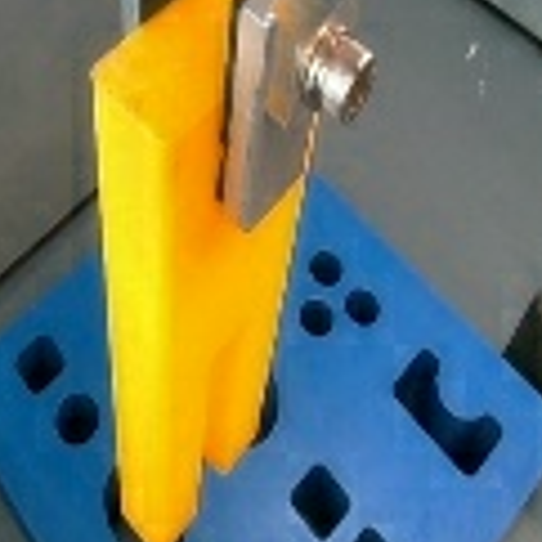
distance camera point (468, 181)
Round it. Approximately 52 cm
From where this photo was taken, how far away is the blue holed block located at (279, 486)? Round it. Approximately 35 cm
